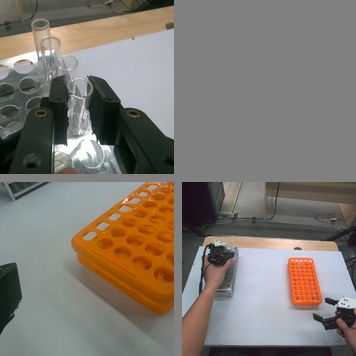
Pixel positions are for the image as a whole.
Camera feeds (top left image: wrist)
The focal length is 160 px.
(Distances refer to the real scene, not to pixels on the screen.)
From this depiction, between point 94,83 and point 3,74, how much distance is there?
0.10 metres

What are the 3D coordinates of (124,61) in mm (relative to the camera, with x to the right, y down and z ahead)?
(62, -43, 281)

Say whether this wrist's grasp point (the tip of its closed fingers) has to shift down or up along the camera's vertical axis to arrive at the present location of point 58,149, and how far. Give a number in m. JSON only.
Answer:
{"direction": "down", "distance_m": 0.029}

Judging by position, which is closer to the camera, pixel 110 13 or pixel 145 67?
pixel 145 67

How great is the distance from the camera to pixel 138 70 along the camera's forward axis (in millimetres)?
274

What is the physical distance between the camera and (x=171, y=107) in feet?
0.80

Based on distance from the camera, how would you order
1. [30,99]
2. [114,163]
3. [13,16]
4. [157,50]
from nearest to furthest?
[114,163] < [30,99] < [157,50] < [13,16]

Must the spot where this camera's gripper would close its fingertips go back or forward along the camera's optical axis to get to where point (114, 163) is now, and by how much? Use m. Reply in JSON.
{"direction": "back", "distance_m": 0.020}

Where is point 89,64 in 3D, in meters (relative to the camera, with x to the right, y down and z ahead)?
(0.003, -0.036, 0.263)

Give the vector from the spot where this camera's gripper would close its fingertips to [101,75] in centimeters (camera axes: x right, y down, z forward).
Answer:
(3.0, -2.5, 14.1)

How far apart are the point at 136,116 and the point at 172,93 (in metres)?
0.21

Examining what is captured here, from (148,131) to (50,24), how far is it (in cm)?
152.7

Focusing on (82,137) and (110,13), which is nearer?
(82,137)

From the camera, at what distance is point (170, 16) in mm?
438

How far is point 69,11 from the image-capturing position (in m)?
1.59

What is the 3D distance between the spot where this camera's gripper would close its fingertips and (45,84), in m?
0.03

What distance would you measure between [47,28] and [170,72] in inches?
9.27

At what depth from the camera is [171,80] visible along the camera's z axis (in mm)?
275

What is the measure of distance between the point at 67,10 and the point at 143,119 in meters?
1.73

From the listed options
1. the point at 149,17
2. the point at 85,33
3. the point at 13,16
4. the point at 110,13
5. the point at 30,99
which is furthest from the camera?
the point at 110,13

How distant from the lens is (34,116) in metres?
0.07

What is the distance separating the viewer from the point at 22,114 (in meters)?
0.12

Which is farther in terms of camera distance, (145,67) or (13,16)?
(13,16)

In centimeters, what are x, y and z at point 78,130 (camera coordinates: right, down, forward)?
(-0.6, 2.8, 10.1)

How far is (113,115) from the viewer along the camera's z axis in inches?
3.27

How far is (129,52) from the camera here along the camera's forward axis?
297 mm
